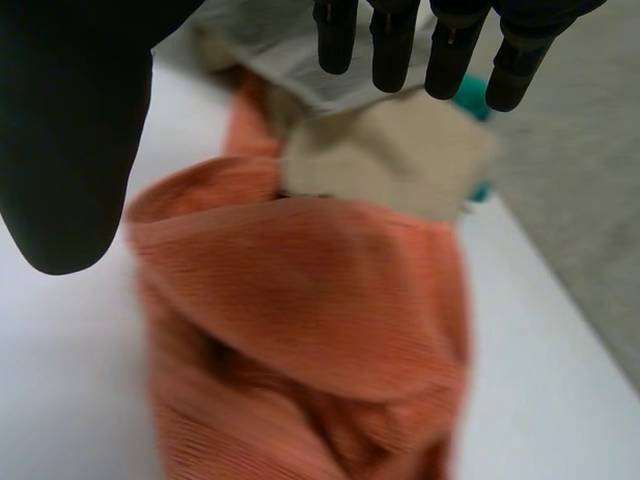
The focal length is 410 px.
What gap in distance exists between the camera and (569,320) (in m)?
0.572

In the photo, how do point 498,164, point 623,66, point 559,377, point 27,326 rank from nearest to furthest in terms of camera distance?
1. point 27,326
2. point 559,377
3. point 623,66
4. point 498,164

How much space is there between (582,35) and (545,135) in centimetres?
16.5

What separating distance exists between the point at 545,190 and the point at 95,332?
2.304 ft

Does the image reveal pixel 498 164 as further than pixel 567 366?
Yes

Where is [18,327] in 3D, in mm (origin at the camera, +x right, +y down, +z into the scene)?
(-127, 37, 169)

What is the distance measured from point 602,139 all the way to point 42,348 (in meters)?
0.743

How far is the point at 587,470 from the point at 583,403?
0.302 feet

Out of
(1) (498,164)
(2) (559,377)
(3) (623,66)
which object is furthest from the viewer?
(1) (498,164)

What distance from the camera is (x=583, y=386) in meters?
0.464

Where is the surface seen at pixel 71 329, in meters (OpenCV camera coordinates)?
(-0.111, 0.040, 0.179)

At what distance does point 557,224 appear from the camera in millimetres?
663

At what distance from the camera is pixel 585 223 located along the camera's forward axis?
0.633m

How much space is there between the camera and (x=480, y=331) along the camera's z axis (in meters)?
0.392

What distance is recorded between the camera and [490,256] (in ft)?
1.734

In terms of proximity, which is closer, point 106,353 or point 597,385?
point 106,353

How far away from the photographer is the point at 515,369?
38.7cm

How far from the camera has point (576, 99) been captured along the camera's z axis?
65.9 cm

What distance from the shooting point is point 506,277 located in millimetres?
518

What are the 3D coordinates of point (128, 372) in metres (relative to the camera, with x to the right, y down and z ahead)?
(-0.086, 0.060, 0.182)

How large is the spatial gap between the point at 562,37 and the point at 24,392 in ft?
2.769

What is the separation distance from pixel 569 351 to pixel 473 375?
0.245 metres

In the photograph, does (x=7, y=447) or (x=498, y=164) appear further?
(x=498, y=164)
